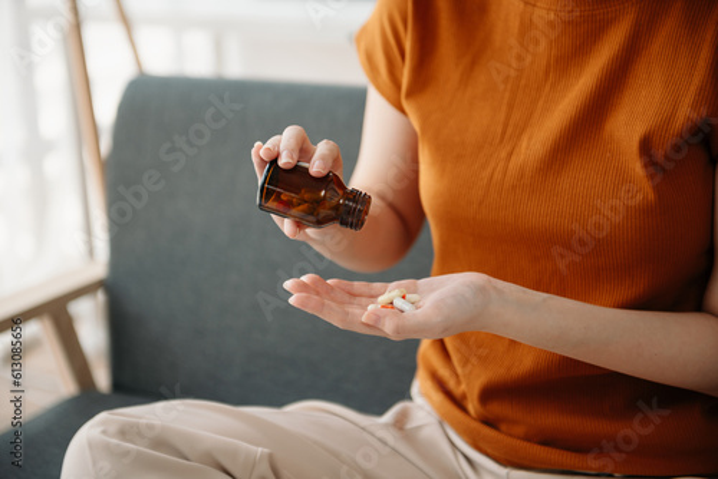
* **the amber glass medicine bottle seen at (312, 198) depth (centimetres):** 83.1
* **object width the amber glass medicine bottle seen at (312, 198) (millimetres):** 37
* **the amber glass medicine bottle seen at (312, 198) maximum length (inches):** 3.5
